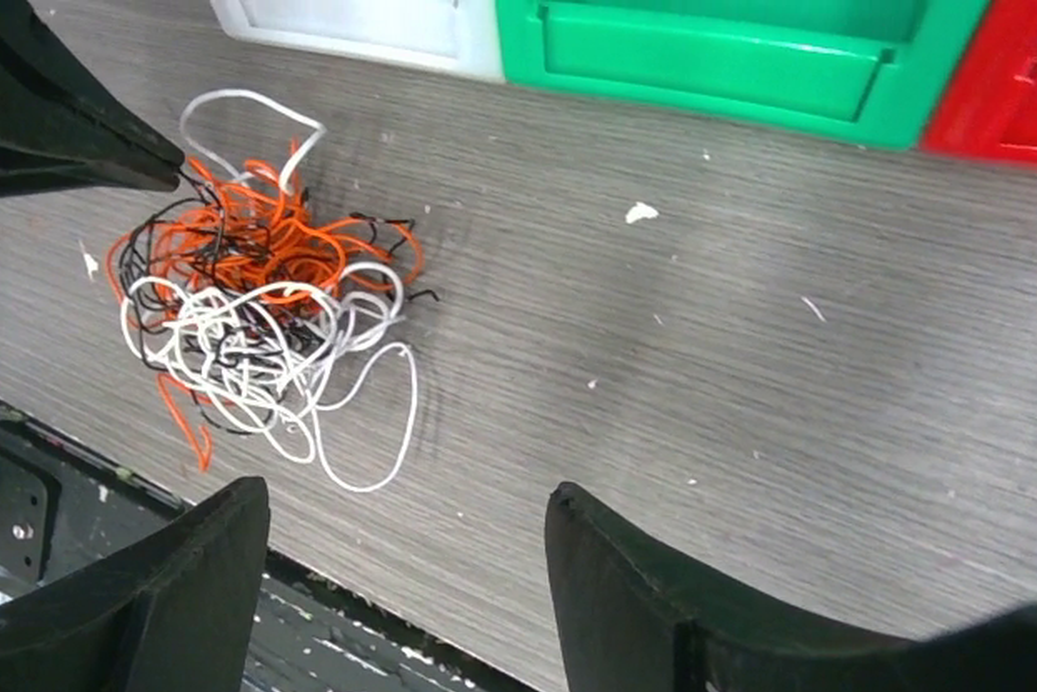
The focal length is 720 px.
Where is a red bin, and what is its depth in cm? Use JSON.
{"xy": [1036, 104], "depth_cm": 16.9}
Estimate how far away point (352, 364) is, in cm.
31.5
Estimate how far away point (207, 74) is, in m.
0.327
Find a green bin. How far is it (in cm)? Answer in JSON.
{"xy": [829, 67], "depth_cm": 18.5}
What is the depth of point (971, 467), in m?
0.219
